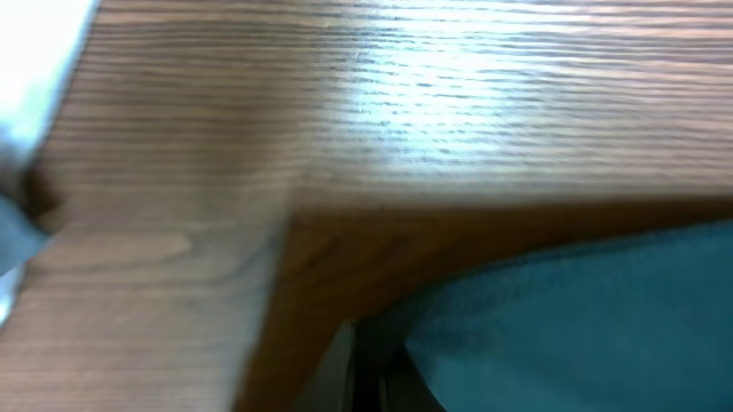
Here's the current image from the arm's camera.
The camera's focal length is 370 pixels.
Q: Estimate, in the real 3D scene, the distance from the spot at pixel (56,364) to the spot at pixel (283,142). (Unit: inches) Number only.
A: 6.5
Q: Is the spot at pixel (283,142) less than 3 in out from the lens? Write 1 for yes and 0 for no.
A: 0
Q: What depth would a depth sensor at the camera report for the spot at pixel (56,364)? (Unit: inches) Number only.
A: 7.4
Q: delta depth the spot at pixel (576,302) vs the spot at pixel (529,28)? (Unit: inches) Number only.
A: 1.6
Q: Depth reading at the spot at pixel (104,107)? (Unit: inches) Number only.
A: 6.0
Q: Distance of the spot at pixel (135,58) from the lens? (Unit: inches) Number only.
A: 5.8
